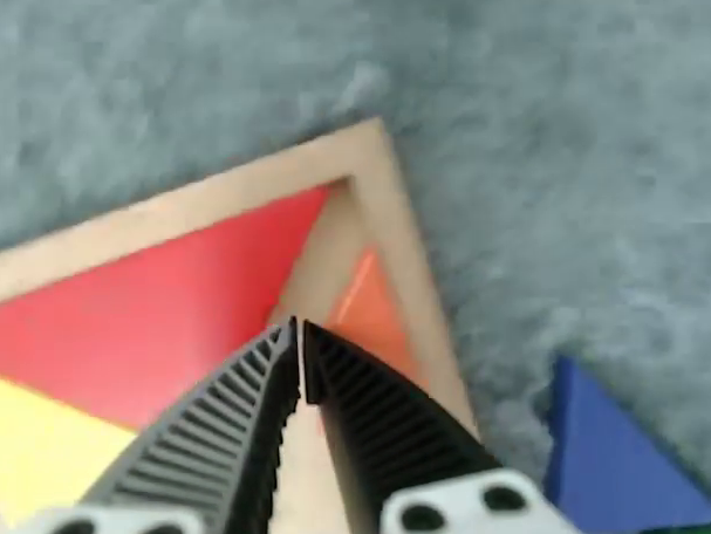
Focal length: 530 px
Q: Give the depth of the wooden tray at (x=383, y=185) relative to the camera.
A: 11.8cm
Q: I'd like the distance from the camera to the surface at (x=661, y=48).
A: 12.4cm
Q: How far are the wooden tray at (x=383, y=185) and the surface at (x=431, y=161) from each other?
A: 1.6cm
